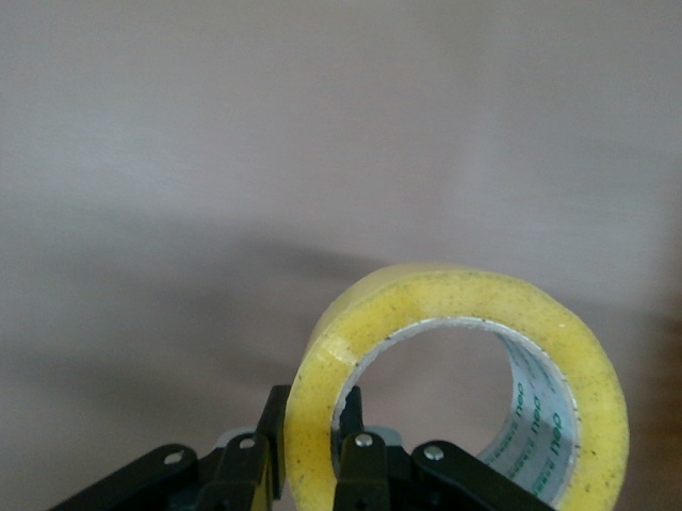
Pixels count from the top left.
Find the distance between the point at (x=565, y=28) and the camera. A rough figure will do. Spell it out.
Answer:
thirty centimetres
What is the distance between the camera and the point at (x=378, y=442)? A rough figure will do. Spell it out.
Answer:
twelve centimetres
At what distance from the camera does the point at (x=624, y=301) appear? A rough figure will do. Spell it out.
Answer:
thirty centimetres
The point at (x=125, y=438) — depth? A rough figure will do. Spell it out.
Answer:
thirty-three centimetres
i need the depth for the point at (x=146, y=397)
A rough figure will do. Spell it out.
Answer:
thirty-three centimetres
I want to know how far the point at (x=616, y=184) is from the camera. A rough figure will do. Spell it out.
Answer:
thirty centimetres
